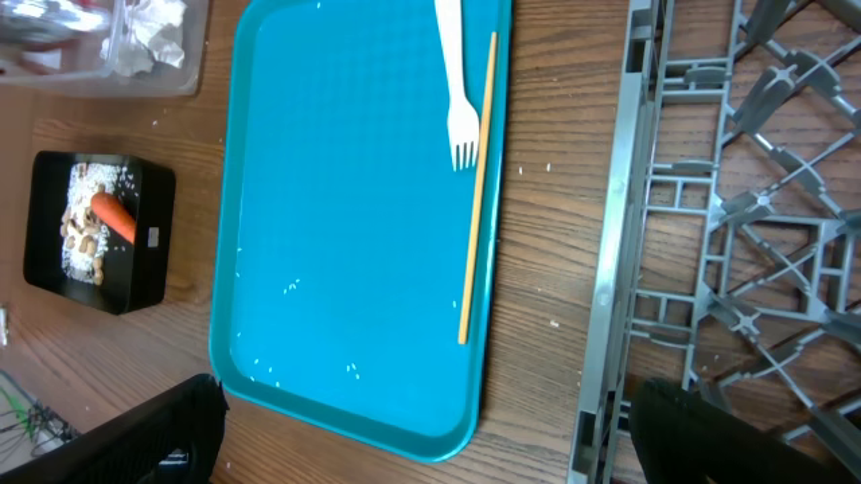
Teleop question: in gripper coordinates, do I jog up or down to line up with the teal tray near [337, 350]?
Down.
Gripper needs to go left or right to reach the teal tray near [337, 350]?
Left.
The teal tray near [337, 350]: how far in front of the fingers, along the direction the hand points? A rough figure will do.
0.24m.
